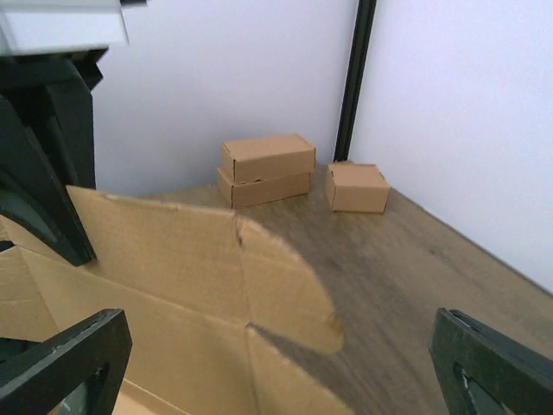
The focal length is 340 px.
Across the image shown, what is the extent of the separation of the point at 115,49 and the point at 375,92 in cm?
58.4

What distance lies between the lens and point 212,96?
743 millimetres

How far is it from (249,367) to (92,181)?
10.8 cm

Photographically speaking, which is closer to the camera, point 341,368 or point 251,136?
point 341,368

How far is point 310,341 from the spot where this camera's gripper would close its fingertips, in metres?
0.024

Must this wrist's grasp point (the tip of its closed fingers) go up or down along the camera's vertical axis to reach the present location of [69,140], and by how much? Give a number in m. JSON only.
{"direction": "up", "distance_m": 0.063}

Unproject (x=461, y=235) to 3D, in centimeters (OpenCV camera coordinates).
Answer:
(36.7, 5.5, 65.7)

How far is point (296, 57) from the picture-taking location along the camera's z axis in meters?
0.783

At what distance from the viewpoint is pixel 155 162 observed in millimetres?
759

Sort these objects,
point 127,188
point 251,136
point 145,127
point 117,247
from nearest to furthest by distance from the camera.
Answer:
point 117,247
point 145,127
point 127,188
point 251,136

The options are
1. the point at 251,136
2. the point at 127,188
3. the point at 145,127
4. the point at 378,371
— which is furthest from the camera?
the point at 251,136

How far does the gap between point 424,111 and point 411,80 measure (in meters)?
0.074

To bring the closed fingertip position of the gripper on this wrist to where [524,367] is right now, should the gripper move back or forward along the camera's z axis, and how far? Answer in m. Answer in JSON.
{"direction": "back", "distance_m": 0.033}

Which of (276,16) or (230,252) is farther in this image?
(276,16)

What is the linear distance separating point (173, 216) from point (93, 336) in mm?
49

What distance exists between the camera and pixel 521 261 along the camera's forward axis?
1.948 feet

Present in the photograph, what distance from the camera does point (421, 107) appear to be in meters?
0.718

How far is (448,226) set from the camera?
68.1 centimetres

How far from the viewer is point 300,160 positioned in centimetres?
70.5

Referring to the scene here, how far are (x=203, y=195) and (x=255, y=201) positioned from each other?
115mm

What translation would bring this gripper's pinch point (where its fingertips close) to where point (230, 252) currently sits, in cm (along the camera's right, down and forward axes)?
(-1.7, -1.9, 1.8)

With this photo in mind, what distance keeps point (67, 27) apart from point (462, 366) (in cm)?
13.1

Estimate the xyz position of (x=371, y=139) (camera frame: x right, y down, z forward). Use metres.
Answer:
(0.250, -0.176, 0.876)

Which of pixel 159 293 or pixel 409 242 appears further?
pixel 409 242

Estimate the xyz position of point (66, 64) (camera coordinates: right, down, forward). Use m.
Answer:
(-0.089, -0.061, 0.143)

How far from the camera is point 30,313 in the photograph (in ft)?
0.776

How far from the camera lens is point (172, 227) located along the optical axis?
0.121m
